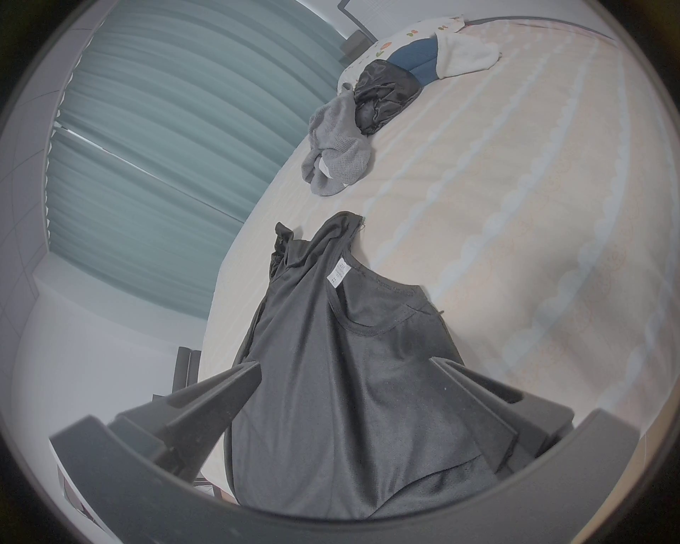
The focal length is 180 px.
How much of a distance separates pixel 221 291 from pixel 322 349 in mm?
933

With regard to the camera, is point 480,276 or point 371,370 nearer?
point 480,276

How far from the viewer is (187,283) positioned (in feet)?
5.596

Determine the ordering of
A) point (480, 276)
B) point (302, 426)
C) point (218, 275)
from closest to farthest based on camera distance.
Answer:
point (480, 276)
point (302, 426)
point (218, 275)

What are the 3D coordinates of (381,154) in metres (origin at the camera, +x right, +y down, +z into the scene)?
(0.073, -0.202, 0.278)

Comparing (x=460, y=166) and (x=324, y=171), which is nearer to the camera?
(x=460, y=166)

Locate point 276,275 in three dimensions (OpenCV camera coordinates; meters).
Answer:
(-0.129, 0.006, 0.363)

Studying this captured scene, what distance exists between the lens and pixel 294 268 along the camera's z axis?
0.318 metres

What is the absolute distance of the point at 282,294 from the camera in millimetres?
319

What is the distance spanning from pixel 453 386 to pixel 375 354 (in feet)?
0.327

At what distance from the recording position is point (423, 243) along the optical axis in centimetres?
16.7

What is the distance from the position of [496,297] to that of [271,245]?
49.9 centimetres

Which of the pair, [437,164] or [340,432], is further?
[437,164]

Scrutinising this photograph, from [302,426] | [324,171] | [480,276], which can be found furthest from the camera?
[324,171]

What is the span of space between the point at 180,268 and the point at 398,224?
222.5 centimetres

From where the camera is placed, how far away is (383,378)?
14.2cm

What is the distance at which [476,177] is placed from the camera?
0.469ft

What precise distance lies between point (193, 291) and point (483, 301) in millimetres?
2502

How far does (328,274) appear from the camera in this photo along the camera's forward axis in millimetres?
234

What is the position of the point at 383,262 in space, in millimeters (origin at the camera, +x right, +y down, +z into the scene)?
(48, -11, 195)

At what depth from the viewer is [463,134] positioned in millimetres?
168

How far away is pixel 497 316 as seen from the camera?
102 mm

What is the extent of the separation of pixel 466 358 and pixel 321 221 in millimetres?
297
